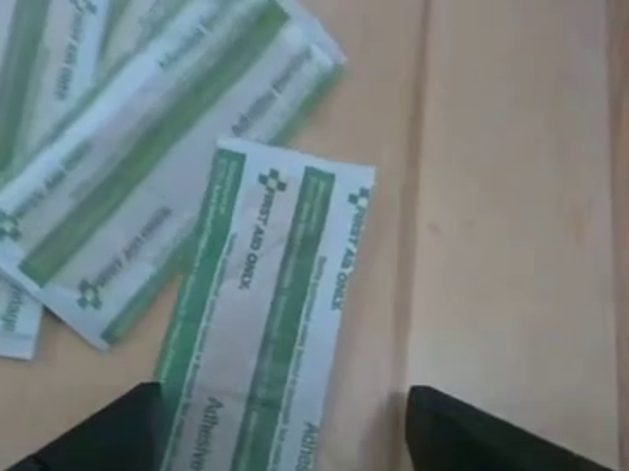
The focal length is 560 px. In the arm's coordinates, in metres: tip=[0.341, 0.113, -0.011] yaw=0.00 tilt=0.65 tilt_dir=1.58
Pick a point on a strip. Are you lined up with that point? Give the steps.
Strip: pixel (256, 360)
Going straight down, the gripper lands at: (286, 407)
Offset right in the picture ≈ -0.006 m
Offset up in the picture ≈ 0.009 m
Picture right, in the arm's axes = (cos(yaw), sin(yaw)) = (cos(0.00), sin(0.00)) = (1.000, 0.000)
Picture up, in the arm's axes = (-sin(yaw), cos(yaw)) = (0.000, 1.000)
Move = offset right · picture right + offset up · picture up = -0.006 · (1.000, 0.000) + 0.009 · (0.000, 1.000) = (-0.006, 0.009) m
New position = tip + move = (0.341, 0.113) + (-0.006, 0.009) = (0.335, 0.122) m
Distance to move = √((-0.006)² + 0.009²) = 0.011 m
Lined up (within 0.02 m)? 0.011 < 0.02, so yes
